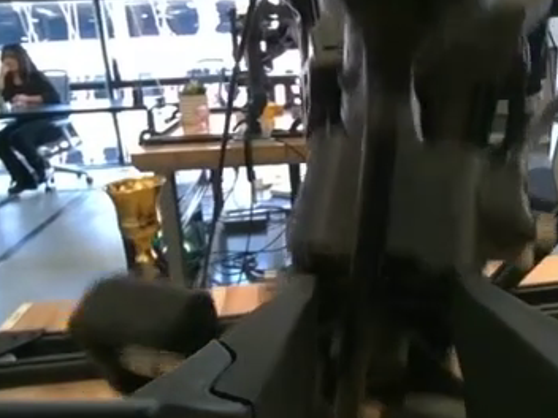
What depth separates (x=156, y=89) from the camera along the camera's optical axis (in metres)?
4.094

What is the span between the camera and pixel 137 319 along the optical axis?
17.6 centimetres

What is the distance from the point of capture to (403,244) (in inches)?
4.67

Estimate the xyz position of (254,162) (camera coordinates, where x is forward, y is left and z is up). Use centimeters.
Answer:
(175.3, 7.7, 15.7)

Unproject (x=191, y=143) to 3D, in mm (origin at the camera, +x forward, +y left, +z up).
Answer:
(1862, 303, 232)

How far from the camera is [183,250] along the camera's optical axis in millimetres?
2040

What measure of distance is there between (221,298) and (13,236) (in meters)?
3.405

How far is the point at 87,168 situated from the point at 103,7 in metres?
1.240

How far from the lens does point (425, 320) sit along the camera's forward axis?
0.388ft

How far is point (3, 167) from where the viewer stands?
13.731 ft

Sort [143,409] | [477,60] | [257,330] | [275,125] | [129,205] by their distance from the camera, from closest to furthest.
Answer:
[143,409] → [257,330] → [477,60] → [129,205] → [275,125]

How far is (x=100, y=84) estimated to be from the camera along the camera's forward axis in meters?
4.193

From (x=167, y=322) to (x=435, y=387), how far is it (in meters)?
0.088

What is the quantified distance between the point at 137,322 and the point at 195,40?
4119 millimetres

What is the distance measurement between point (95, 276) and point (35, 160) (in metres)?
1.696

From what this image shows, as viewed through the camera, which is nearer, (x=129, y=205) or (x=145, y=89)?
(x=129, y=205)

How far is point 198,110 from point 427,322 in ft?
7.057

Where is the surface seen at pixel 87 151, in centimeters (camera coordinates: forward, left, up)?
(423.5, 148.1, 45.5)

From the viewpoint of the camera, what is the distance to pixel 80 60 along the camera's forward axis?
4172 mm

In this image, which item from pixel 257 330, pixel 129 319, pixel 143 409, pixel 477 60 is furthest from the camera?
pixel 129 319

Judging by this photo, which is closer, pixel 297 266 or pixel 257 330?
pixel 257 330

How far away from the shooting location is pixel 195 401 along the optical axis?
6.0 centimetres

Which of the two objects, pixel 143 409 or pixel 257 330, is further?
pixel 257 330
